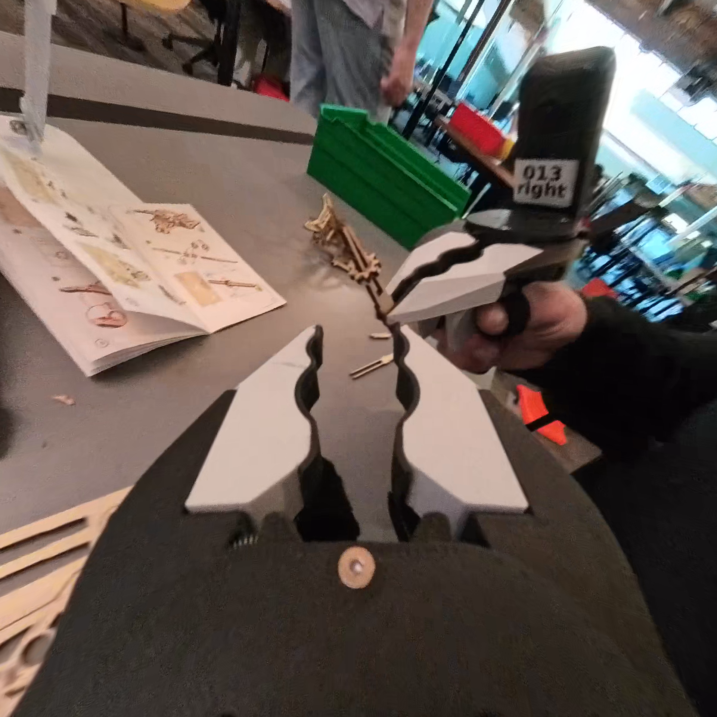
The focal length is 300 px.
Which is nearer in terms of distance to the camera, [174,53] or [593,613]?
[593,613]

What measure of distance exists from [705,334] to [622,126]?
677.5cm

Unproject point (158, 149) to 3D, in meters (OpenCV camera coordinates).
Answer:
(-0.250, -0.261, 0.376)

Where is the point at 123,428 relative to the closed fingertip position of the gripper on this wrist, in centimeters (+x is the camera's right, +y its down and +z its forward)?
(-14.6, 5.9, 3.4)

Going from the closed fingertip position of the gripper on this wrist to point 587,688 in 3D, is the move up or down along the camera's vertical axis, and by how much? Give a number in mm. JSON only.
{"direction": "down", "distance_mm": 57}

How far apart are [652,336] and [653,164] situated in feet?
22.195

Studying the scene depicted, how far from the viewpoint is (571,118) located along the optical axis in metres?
0.168

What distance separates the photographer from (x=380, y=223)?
55.3 centimetres

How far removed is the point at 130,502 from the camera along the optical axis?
0.063 m

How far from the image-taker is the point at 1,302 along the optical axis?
0.637 ft

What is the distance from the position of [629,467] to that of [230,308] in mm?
368

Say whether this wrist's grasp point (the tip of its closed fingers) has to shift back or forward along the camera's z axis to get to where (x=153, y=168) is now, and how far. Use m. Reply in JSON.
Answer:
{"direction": "forward", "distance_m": 0.200}

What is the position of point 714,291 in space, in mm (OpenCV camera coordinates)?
(2800, -531, 2368)

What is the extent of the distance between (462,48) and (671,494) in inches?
263.23

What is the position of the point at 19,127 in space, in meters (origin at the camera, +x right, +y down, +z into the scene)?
(-0.291, -0.199, 0.258)

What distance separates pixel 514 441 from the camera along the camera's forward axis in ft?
0.248

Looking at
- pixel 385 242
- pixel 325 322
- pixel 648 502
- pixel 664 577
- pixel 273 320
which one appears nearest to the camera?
pixel 664 577

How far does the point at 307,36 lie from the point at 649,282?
16.377 ft

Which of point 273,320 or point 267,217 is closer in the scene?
point 273,320

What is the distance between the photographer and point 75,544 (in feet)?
0.473

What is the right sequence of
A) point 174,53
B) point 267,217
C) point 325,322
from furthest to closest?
1. point 174,53
2. point 267,217
3. point 325,322

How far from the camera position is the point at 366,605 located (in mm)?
45

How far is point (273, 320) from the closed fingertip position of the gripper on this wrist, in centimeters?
17.1

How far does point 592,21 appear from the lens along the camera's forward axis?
15.149ft

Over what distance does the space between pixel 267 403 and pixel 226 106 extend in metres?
0.705

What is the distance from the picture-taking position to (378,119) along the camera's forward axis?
1.136m
